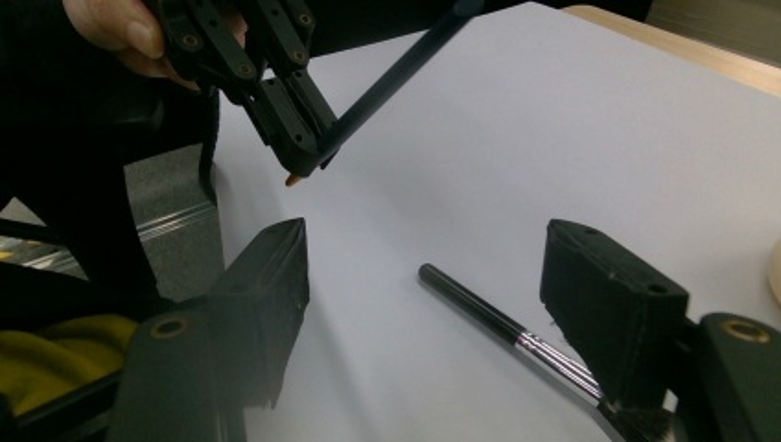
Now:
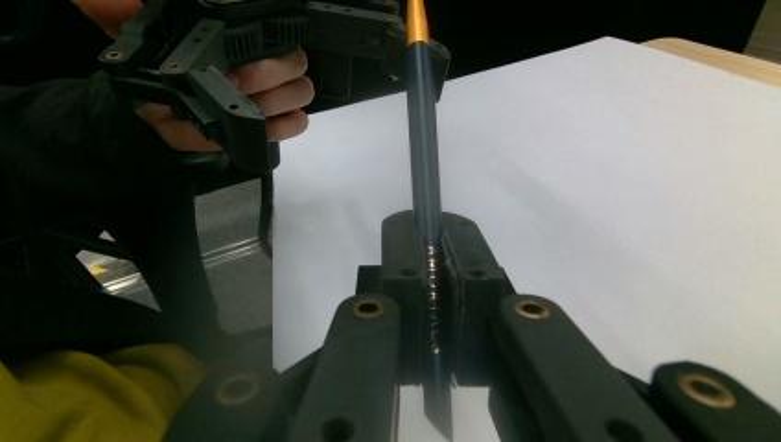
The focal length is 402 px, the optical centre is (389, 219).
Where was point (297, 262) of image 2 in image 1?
[244, 222]
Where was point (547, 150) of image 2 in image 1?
[479, 108]
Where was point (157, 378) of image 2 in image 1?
[101, 349]
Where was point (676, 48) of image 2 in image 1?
[590, 15]
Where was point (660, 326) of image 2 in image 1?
hidden
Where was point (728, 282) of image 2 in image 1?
[626, 218]
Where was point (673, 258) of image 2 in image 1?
[585, 201]
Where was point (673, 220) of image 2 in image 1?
[585, 168]
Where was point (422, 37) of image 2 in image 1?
moved
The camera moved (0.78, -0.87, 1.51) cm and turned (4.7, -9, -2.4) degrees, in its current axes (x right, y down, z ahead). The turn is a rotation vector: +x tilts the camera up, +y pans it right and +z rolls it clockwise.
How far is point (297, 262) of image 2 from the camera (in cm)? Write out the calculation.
In image 1: (244, 222)
Lens distortion: small
Without the rotation = (244, 222) rotated by (-4.7, 9, 2.4) degrees = (311, 250)
Parallax in x = 311 - 297 = 14 px
Pixels from centre = 311 - 389 = -78 px
Depth = (focal length * move right - pixels from centre * move ahead) / parallax = (402 * 0.78 - (-78) * 1.51) / 14 = (313.56 - (-117.78)) / 14 = 431.34 / 14 = 30.8 cm
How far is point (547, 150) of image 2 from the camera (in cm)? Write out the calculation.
In image 1: (479, 108)
Lens distortion: small
Without the rotation = (479, 108) rotated by (-4.7, 9, 2.4) degrees = (550, 144)
Parallax in y = 144 - 150 = -6 px, too small to triangulate
Depth by eye: about 37.5 cm
